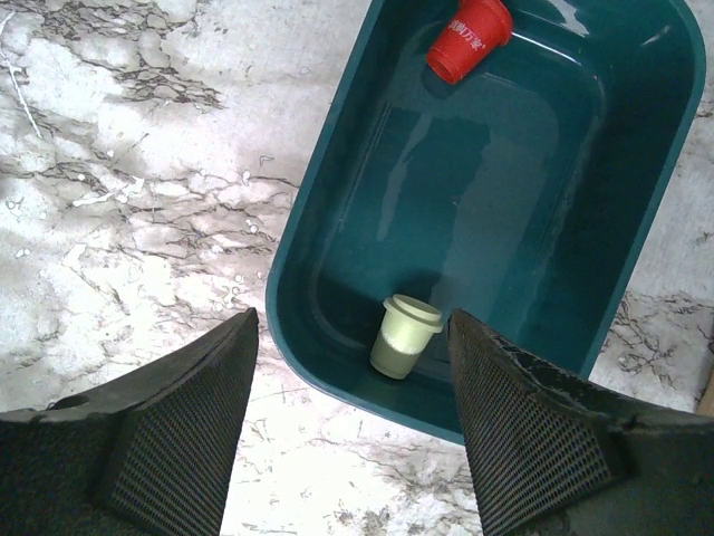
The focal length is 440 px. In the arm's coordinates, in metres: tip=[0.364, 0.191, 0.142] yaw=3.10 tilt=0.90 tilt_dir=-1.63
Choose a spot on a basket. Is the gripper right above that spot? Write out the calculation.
Basket: pixel (334, 213)
Going straight down, the gripper lands at: (348, 304)
Error right in the image ≈ -0.008 m
Error up in the image ≈ 0.055 m
Image right, in the arm's axes = (cos(yaw), sin(yaw)) = (cos(3.10), sin(3.10)) = (-0.999, 0.042)
Image up, in the arm's axes = (-sin(yaw), cos(yaw)) = (-0.042, -0.999)
Move = error right · image right + error up · image up = -0.008 · (-0.999, 0.042) + 0.055 · (-0.042, -0.999) = (0.006, -0.055) m
New position = tip + move = (0.364, 0.191) + (0.006, -0.055) = (0.370, 0.136) m
Distance to move = √(0.006² + (-0.055)²) = 0.055 m
Lined up (within 0.02 m)? 0.055 ≥ 0.02, so no
